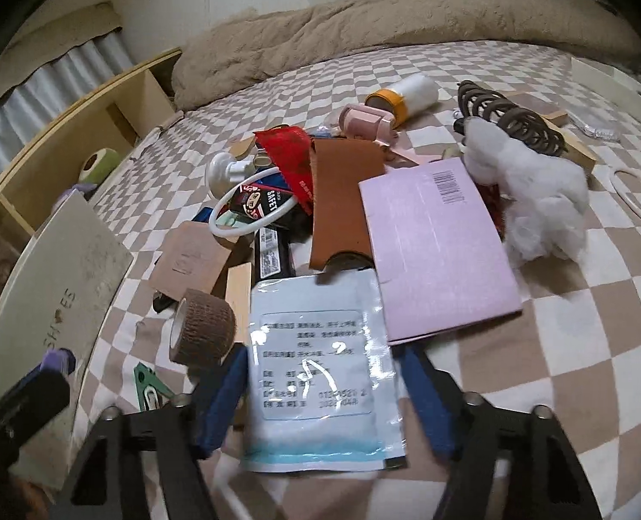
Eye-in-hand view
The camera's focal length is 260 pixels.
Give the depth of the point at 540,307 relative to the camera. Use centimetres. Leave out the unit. 8.7
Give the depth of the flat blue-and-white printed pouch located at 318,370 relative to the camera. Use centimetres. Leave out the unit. 10.5
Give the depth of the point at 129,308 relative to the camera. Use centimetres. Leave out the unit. 20.5
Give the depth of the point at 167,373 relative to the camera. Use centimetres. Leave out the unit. 14.2
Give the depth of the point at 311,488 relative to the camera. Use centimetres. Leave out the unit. 7.7
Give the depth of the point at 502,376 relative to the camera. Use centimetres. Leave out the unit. 7.9
